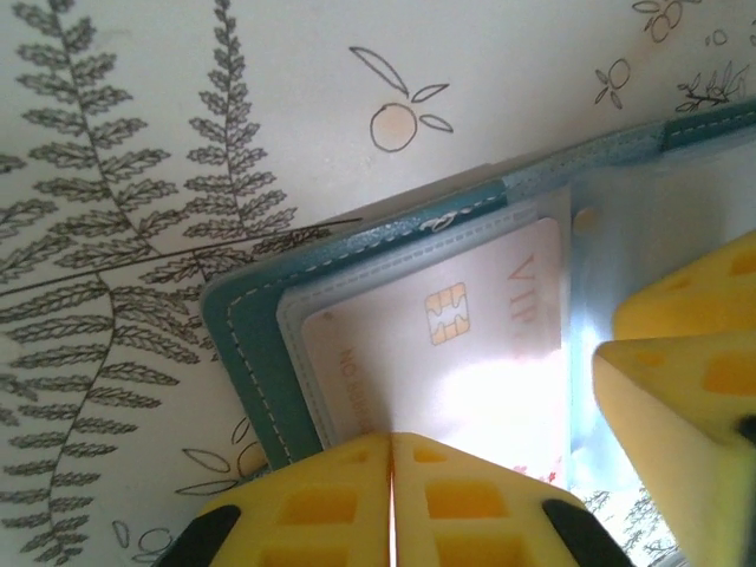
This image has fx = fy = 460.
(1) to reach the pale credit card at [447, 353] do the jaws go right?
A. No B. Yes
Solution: B
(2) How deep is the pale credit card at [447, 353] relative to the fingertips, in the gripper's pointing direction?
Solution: 7 millimeters
